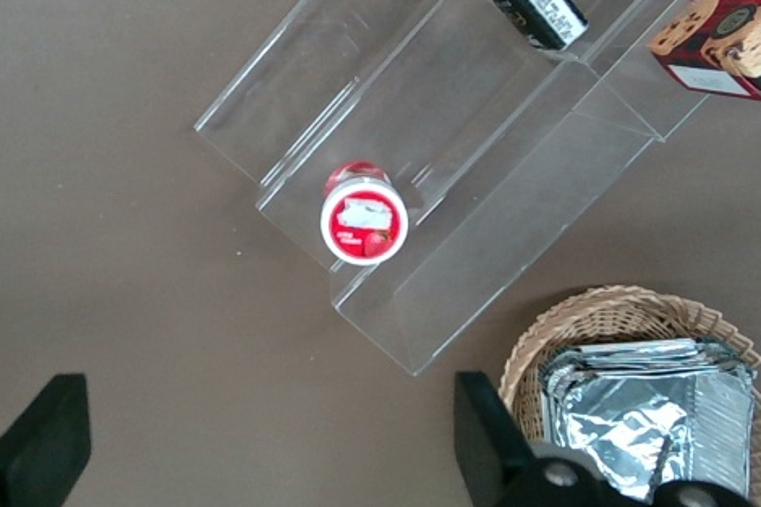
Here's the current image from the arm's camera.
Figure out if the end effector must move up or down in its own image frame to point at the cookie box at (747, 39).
Up.
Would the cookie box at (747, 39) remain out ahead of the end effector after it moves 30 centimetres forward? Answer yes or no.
No.
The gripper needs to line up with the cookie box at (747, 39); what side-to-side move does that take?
Right 22.3 centimetres.
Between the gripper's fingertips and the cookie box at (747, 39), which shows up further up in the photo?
The cookie box at (747, 39).
